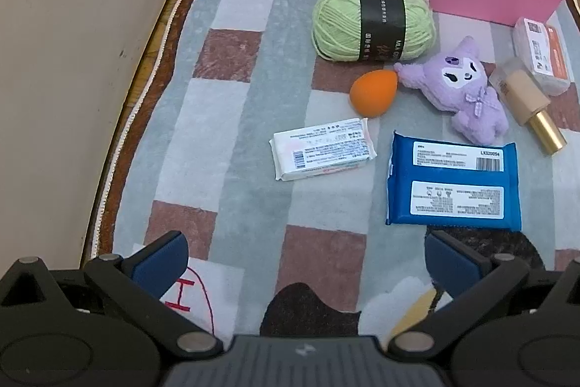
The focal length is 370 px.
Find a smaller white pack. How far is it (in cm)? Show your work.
Pixel: (342, 145)
Opposite edges: (273, 158), (371, 139)
Size in pixels = √((371 - 273)² + (158 - 139)²) = 100 px
True size ≈ 8.8 cm
Depth = focal length · true size / size in pixels = 370 · 8.8 / 100 = 32.6 cm
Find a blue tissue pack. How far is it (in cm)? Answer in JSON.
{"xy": [438, 183], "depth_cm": 30.0}
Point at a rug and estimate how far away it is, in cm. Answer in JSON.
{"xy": [303, 257], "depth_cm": 31.2}
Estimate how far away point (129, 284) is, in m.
0.076
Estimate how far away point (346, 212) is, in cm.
32.5
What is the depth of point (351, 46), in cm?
34.4
